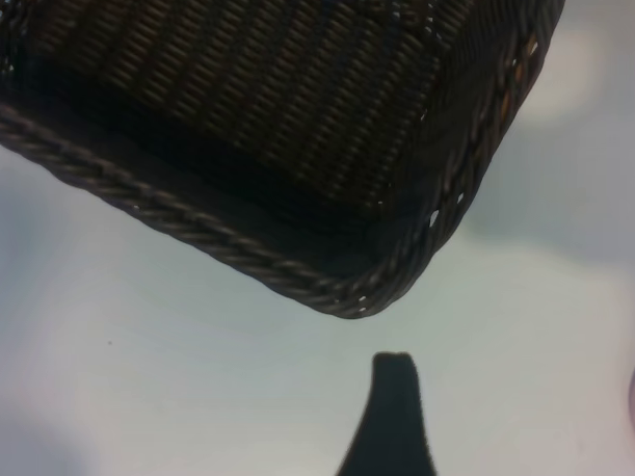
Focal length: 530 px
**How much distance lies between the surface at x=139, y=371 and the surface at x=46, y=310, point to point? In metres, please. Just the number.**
0.078

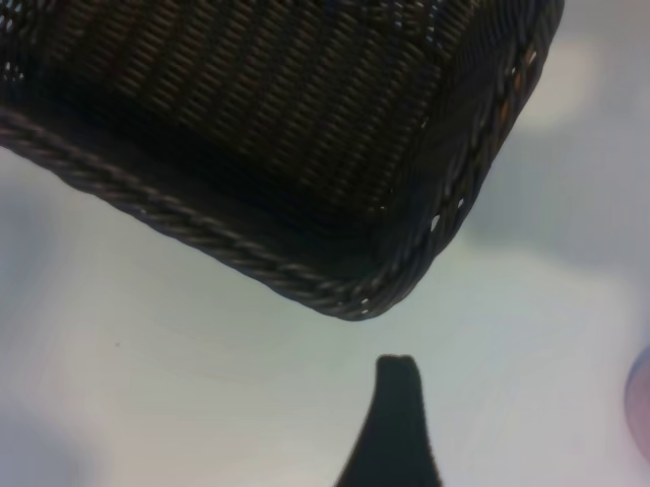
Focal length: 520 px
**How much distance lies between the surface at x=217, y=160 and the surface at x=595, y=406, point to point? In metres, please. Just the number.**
0.279

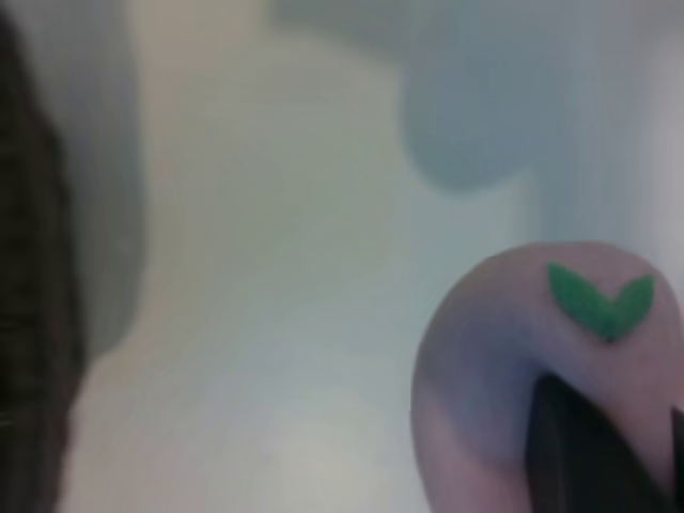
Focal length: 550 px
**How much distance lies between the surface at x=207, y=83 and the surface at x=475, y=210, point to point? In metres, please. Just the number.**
0.153

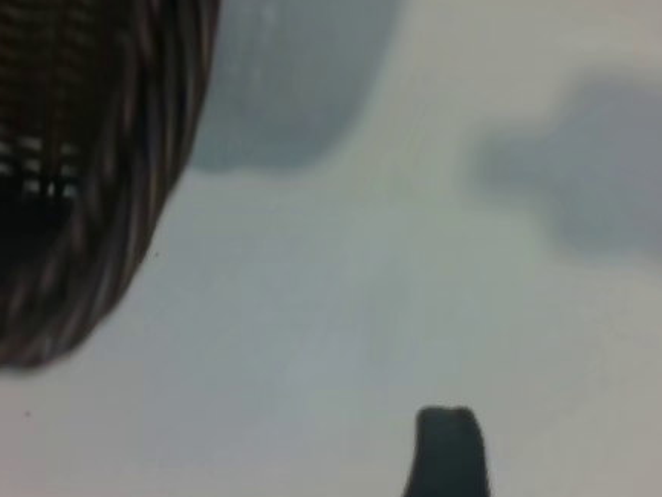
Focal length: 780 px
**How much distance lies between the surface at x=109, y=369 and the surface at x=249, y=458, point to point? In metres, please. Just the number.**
0.075

